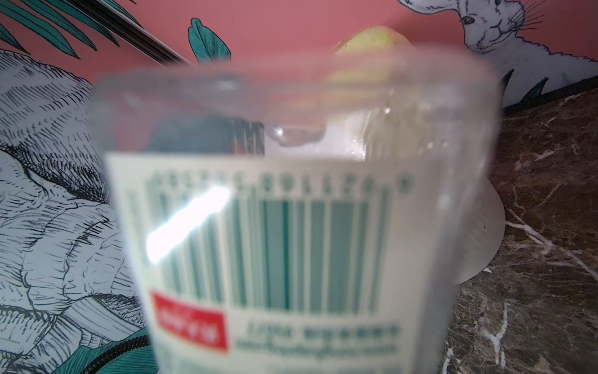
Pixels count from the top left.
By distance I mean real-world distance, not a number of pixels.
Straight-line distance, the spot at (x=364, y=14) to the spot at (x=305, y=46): 5 in.
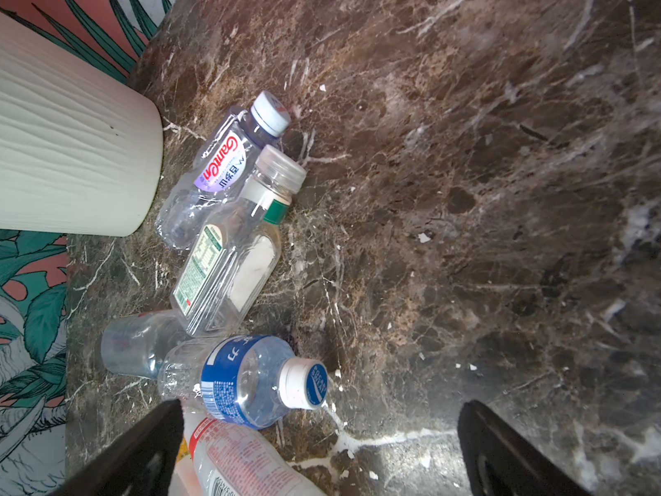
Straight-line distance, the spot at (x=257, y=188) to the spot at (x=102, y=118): 11 in.
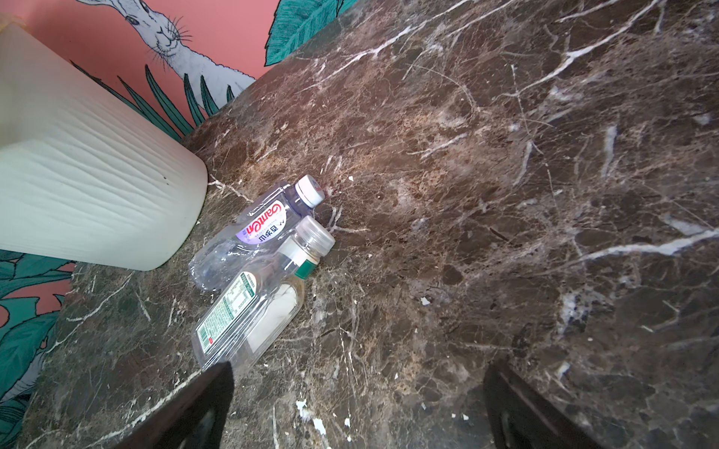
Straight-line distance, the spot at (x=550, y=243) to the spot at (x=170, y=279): 20 in.
